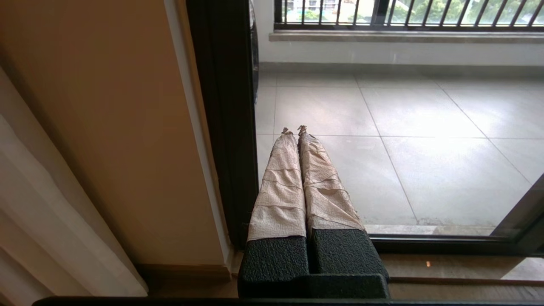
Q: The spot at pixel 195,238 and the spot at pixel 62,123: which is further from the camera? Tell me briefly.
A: The spot at pixel 195,238, by depth.
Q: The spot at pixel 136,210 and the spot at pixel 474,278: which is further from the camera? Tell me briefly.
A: The spot at pixel 474,278, by depth.
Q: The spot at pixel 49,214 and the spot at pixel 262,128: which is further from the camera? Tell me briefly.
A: The spot at pixel 262,128, by depth.
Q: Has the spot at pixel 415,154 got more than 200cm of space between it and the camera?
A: no
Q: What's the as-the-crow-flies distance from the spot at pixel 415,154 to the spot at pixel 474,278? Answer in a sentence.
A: It's about 65.0cm.
